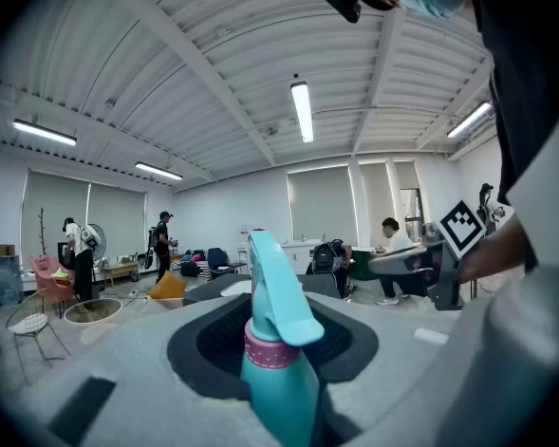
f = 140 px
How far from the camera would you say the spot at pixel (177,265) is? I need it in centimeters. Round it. 355 centimeters
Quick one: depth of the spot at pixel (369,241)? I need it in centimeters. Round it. 314 centimeters
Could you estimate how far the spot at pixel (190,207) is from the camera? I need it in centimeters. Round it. 429 centimeters
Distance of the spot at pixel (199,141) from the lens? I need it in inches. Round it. 95 inches
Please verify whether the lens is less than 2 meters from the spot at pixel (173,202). no
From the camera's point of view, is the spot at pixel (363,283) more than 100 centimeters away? yes
